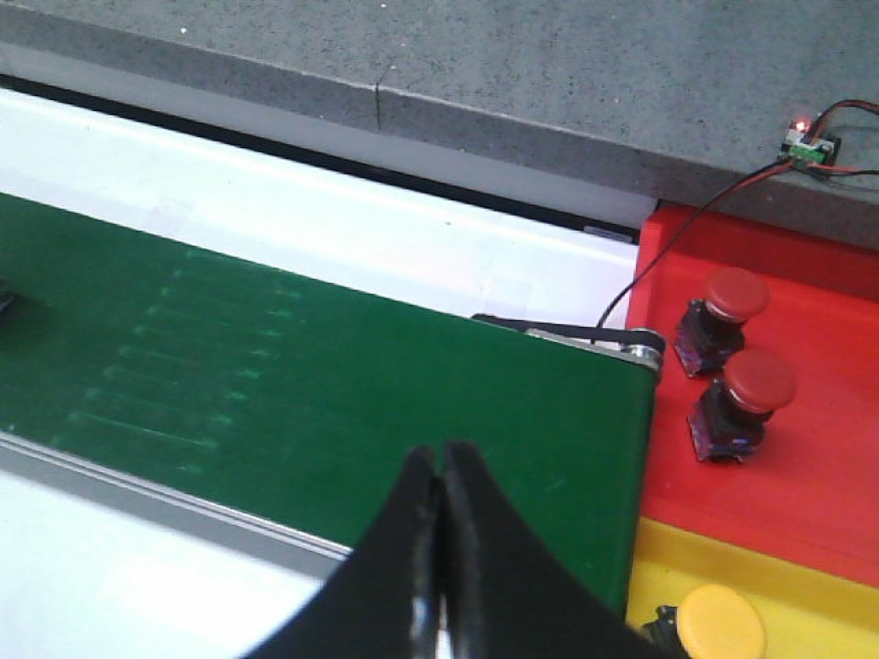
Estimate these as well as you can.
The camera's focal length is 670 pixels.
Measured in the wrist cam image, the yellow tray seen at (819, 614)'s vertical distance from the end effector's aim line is 8.2 inches down.
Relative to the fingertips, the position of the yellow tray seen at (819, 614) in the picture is lower.
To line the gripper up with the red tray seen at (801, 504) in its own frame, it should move 8.4 inches right and 7.0 inches down.
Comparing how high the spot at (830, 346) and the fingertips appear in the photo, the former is higher.
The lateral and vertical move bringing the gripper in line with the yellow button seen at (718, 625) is 4.6 inches right and 6.2 inches down.
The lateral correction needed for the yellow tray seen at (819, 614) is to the right.
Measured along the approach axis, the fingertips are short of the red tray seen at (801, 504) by 9.6 inches.
